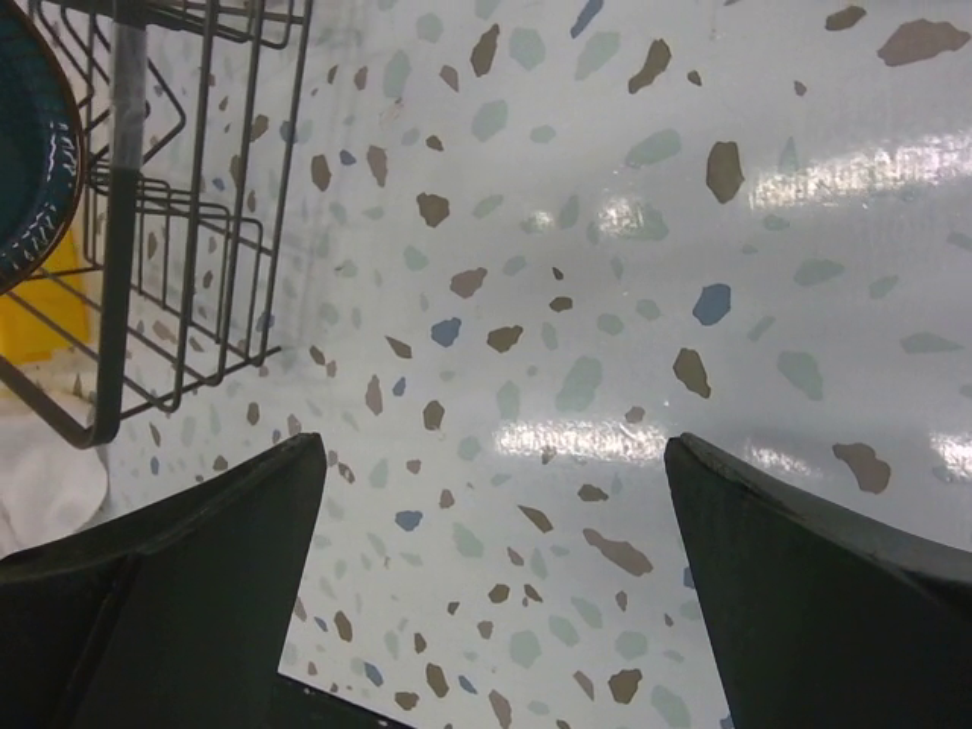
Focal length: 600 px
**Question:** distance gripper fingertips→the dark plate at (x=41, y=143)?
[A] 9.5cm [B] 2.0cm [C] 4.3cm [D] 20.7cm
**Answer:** [D] 20.7cm

